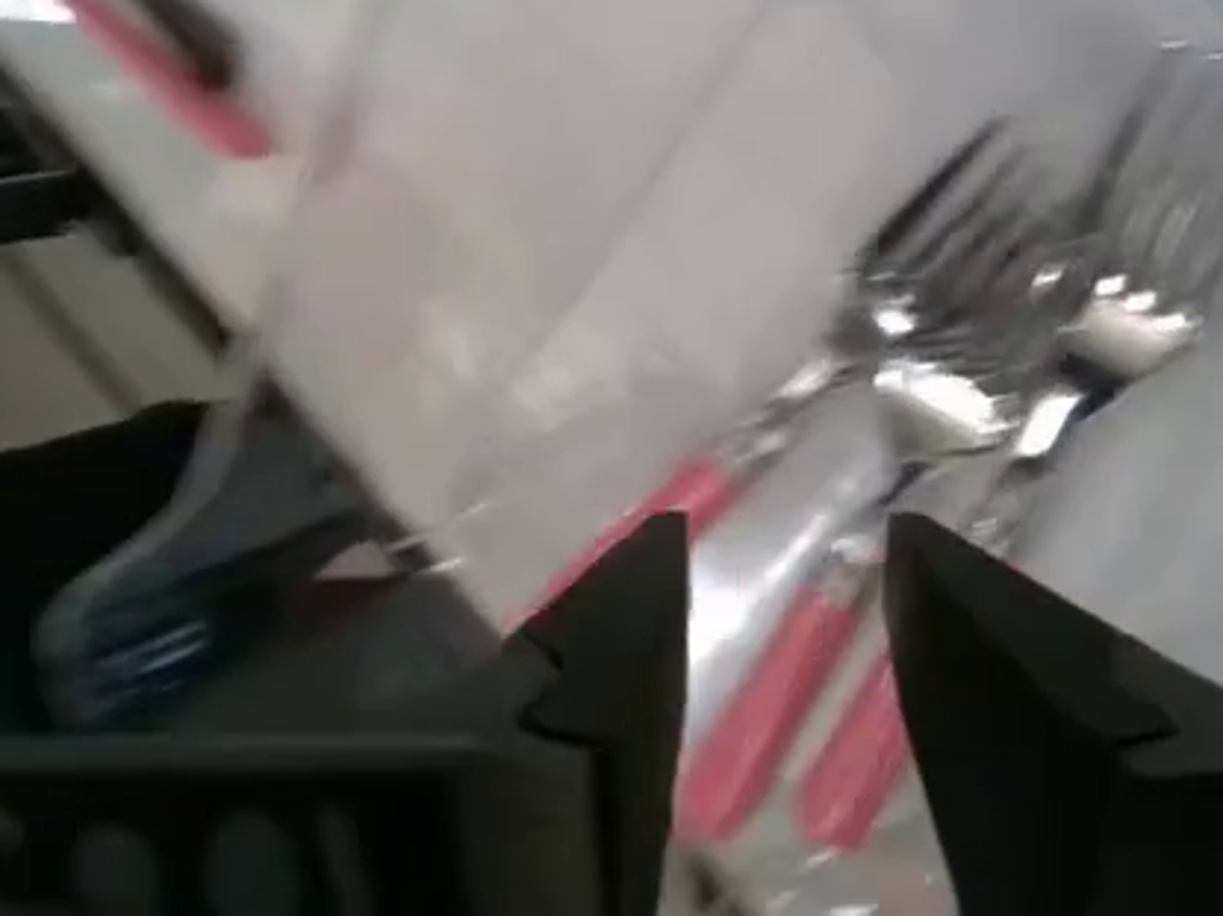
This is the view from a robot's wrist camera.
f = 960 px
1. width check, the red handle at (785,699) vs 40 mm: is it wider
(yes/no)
no
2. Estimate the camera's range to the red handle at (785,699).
Looks like 22.6 cm.
